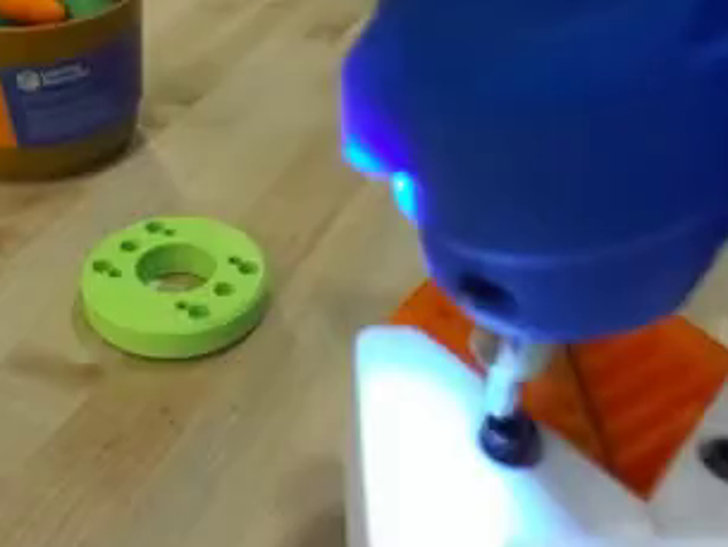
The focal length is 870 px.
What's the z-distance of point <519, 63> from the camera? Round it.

~8 cm

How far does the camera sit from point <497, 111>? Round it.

~8 cm

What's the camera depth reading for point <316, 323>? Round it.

~42 cm

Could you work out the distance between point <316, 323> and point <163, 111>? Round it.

~23 cm

